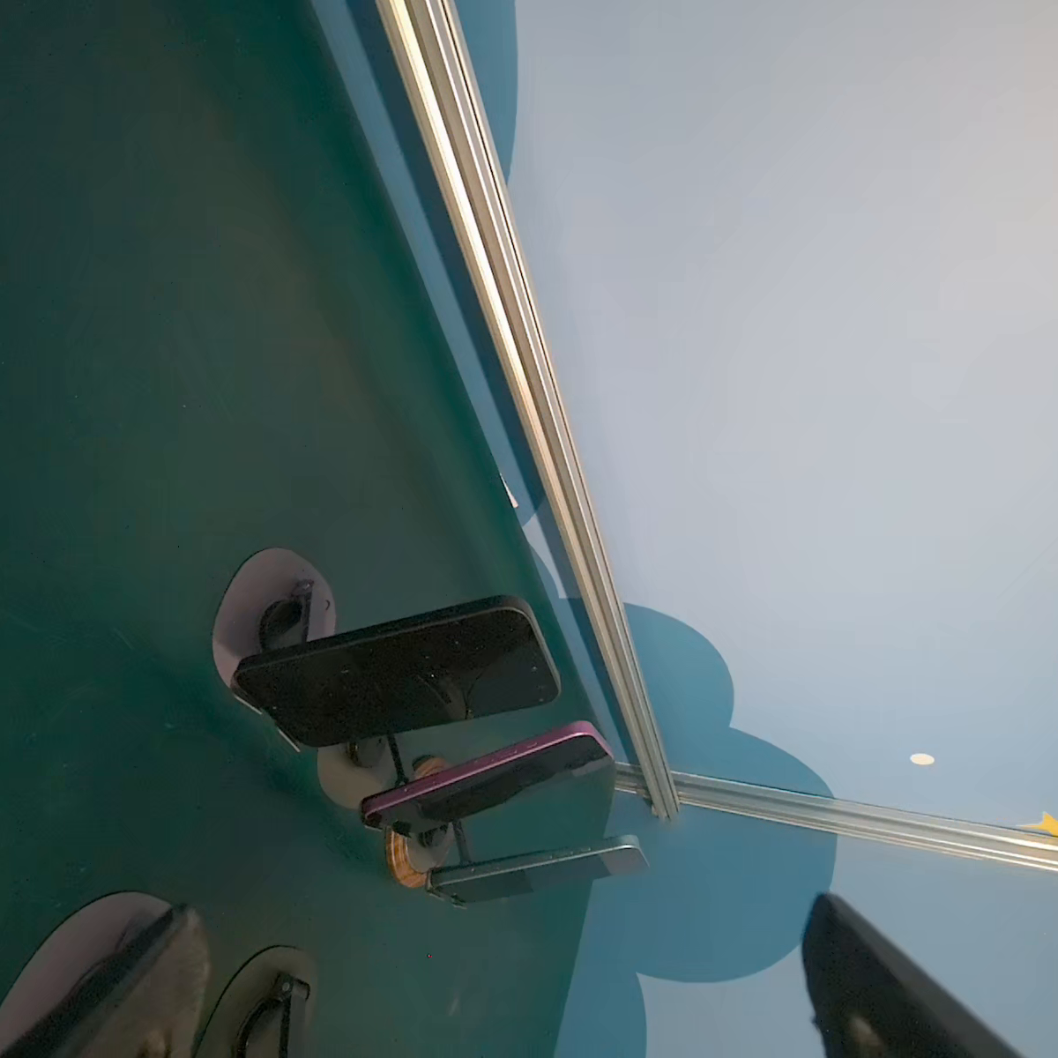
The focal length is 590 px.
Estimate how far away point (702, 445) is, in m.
0.495
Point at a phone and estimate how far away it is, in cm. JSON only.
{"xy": [460, 663], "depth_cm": 26.5}
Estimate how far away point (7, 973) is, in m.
0.227
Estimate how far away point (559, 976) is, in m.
0.762
